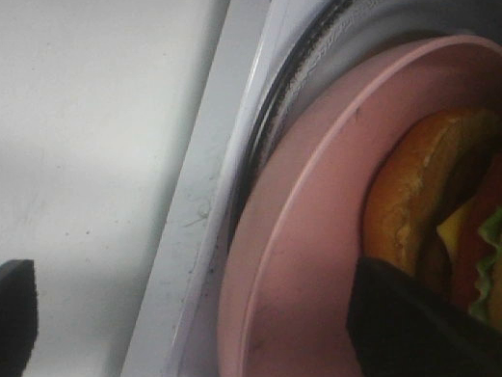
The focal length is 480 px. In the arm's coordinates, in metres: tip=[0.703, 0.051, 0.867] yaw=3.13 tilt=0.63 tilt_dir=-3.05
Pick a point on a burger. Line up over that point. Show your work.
Burger: pixel (432, 216)
Spot straight below the gripper: (44, 185)
Offset right in the image ≈ 0.136 m
Offset up in the image ≈ -0.014 m
Image right, in the arm's axes = (cos(yaw), sin(yaw)) = (cos(3.13), sin(3.13)) = (-1.000, 0.012)
Image up, in the arm's axes = (-sin(yaw), cos(yaw)) = (-0.012, -1.000)
Move = offset right × image right + offset up × image up = 0.136 × (-1.000, 0.012) + (-0.014) × (-0.012, -1.000) = (-0.136, 0.016) m
Target = tip + move = (0.703, 0.051) + (-0.136, 0.016) = (0.567, 0.067) m
Length of the move = √((-0.136)² + 0.016²) = 0.137 m
Lined up before moving (within 0.02 m)? 0.137 ≥ 0.02, so no
